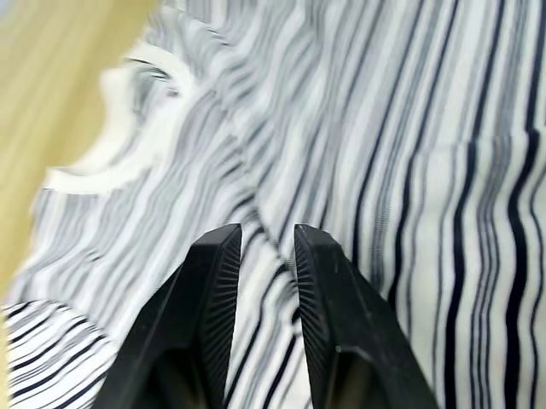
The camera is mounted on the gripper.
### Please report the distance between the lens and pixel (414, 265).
It's about 10.5 cm away.

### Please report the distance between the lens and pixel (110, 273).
It's about 17.2 cm away.

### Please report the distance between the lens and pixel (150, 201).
It's about 18.0 cm away.

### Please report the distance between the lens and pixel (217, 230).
It's about 8.6 cm away.

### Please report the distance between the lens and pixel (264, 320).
It's about 11.9 cm away.

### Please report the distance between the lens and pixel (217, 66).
It's about 20.2 cm away.

